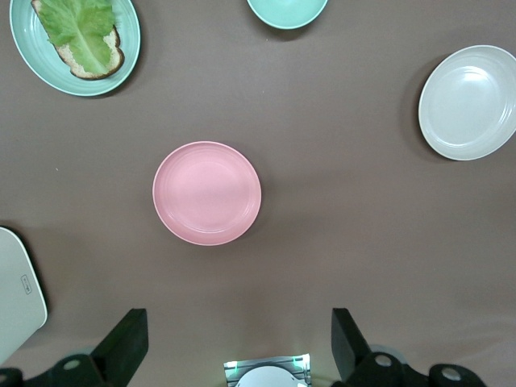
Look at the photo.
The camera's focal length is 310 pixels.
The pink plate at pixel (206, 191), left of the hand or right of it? Left
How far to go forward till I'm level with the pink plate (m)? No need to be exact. 0.44 metres
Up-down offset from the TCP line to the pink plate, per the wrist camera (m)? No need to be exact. 0.03 metres up
